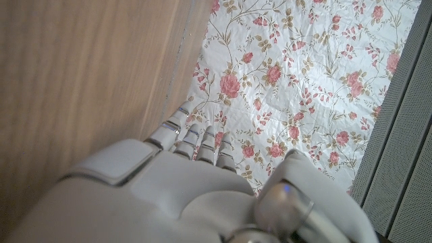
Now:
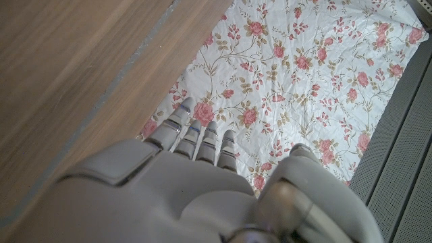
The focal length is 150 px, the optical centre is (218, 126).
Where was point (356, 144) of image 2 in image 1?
[385, 66]
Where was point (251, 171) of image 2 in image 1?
[285, 124]
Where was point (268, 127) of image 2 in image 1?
[294, 78]
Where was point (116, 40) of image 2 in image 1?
[171, 47]
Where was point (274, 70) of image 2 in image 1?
[289, 15]
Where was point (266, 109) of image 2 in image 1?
[289, 60]
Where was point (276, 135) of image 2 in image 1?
[303, 84]
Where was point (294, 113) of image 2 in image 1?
[317, 56]
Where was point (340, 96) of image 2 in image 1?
[364, 20]
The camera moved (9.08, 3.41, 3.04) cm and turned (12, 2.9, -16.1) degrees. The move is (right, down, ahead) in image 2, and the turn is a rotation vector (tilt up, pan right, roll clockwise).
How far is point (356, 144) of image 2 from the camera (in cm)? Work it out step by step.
In image 1: (385, 66)
Lens distortion: small, but non-square pixels can throw off triangulation
Depth ~ 66.5 cm
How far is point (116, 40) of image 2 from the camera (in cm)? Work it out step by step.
In image 1: (171, 47)
Lens distortion: small, but non-square pixels can throw off triangulation
Depth ~ 21.8 cm
